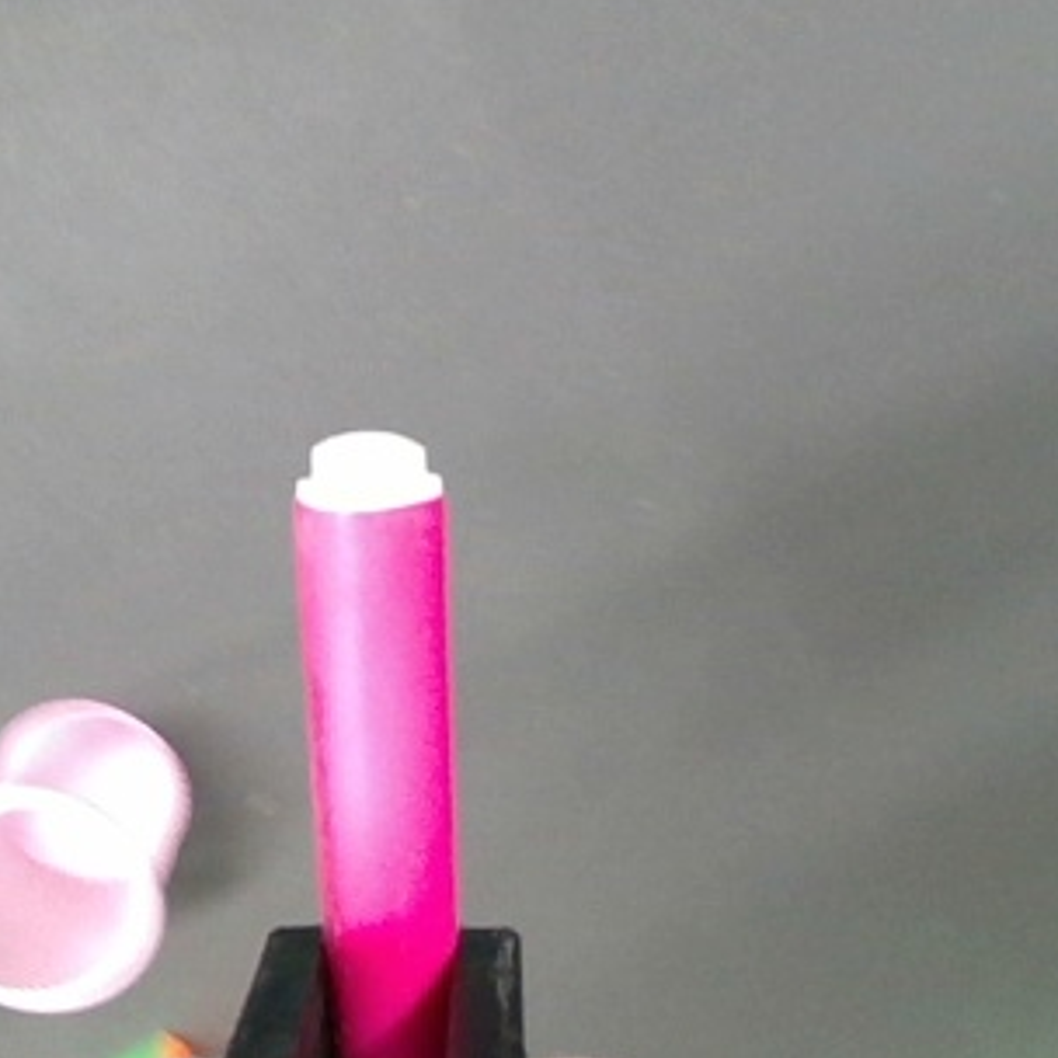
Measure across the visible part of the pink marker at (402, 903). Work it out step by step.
Real size: about 1.5 cm
Opposite edges: (321, 906), (457, 902)
Size in the image = sqrt((457 - 321)^2 + (906 - 902)^2) = 136 px
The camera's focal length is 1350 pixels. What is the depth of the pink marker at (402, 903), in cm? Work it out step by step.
Distance from the camera = focal length * real size / size in the image = 1350 * 1.5 / 136 = 14.9 cm
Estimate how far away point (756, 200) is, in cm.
54.1
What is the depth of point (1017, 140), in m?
0.54
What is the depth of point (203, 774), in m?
0.59
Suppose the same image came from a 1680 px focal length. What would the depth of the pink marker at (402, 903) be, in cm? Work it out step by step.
Distance from the camera = focal length * real size / size in the image = 1680 * 1.5 / 136 = 18.5 cm
